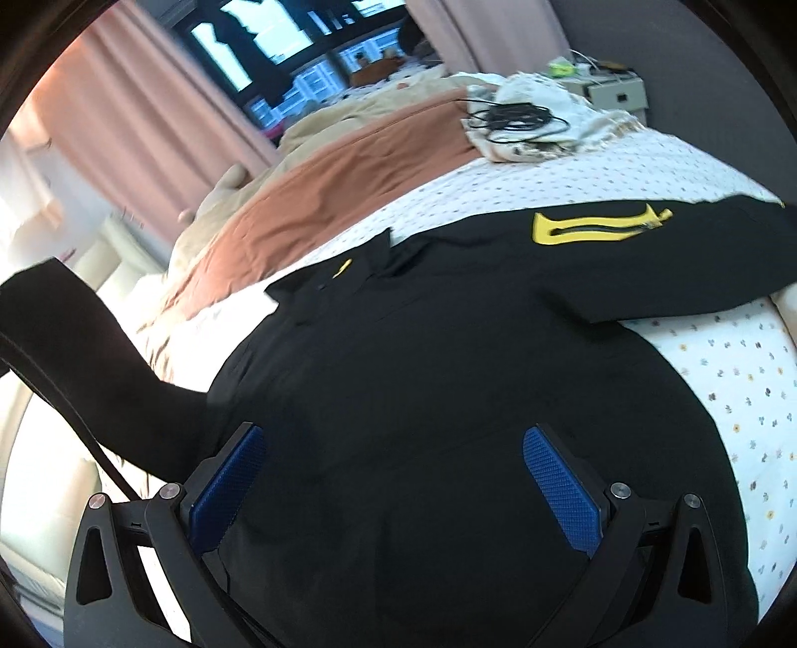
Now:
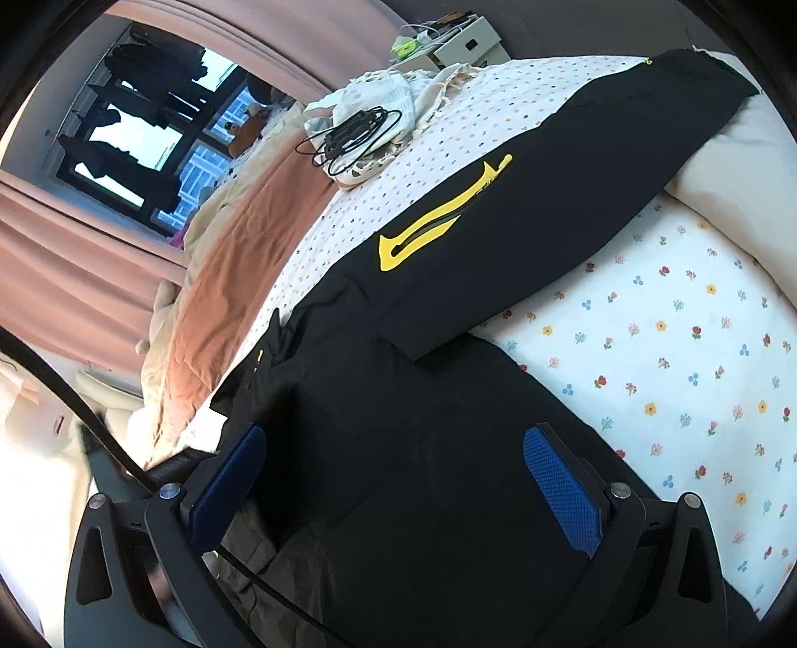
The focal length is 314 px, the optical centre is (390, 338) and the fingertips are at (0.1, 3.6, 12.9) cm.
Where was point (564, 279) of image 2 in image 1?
[699, 317]
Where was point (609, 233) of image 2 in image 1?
[731, 304]
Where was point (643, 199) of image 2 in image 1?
[755, 294]
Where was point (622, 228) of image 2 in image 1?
[740, 305]
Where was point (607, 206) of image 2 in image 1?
[737, 285]
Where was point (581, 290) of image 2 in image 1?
[708, 331]
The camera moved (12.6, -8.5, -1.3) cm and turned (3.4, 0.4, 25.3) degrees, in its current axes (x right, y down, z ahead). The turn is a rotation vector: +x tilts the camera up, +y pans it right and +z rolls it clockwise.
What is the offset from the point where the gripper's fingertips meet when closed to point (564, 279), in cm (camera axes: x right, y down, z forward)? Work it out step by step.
Same point in image 1: (699, 317)
Lens distortion: too large to triangulate
Depth by eye ≈ 19.9 cm
Right of the camera ≈ 12.6 cm
Down from the camera ≈ -4.3 cm
From the fingertips = (right, down, depth) − fingertips = (12.6, -4.3, 19.9) − (0.1, 3.6, 12.9) = (12.5, -7.9, 7.0) cm
Between the fingers? no
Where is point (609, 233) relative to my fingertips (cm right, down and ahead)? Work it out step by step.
Same point in image 1: (731, 304)
Lens distortion: too large to triangulate
Depth by eye ≈ 17.4 cm
Right of the camera ≈ 15.7 cm
Down from the camera ≈ -7.5 cm
From the fingertips = (right, down, depth) − fingertips = (15.7, -7.5, 17.4) − (0.1, 3.6, 12.9) = (15.6, -11.1, 4.5) cm
Between the fingers? no
